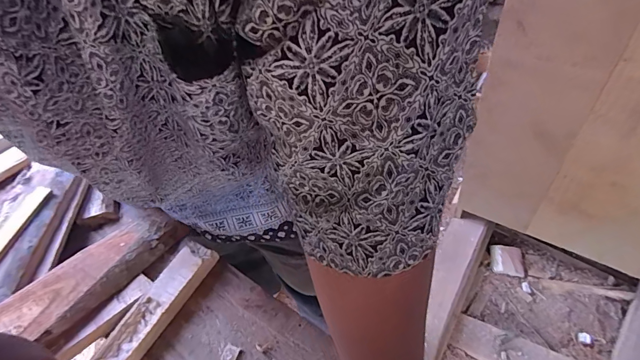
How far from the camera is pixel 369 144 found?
0.17 meters

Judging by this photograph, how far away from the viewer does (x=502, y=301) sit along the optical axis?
1153 millimetres

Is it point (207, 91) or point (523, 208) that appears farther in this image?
point (523, 208)

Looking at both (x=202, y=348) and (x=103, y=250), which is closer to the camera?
(x=202, y=348)

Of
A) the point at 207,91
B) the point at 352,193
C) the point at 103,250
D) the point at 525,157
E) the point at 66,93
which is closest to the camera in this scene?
the point at 207,91

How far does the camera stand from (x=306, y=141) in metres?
0.17

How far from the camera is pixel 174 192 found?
0.37 metres

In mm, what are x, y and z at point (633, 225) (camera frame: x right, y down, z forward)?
(732, 105, 887)

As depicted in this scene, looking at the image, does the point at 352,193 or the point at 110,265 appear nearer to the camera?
the point at 352,193

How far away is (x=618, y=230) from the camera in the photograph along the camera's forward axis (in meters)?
0.91

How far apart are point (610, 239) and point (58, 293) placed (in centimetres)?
114.2

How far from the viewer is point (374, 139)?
6.43 inches

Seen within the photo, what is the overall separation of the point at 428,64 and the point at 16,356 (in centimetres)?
24.2

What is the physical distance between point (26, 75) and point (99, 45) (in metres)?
0.04

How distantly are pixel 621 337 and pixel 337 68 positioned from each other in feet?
4.44

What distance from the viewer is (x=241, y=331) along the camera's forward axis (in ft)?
1.46

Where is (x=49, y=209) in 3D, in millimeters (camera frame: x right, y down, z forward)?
(-369, 41, 517)

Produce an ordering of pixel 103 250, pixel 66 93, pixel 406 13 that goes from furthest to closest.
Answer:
pixel 103 250 → pixel 66 93 → pixel 406 13

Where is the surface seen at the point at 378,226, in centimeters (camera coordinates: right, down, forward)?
(3.0, 2.4, 19.4)

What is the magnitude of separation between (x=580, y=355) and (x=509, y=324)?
19.3 centimetres

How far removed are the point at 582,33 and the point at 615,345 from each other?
898 millimetres

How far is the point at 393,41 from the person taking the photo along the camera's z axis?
5.80 inches

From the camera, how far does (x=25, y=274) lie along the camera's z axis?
0.47 m
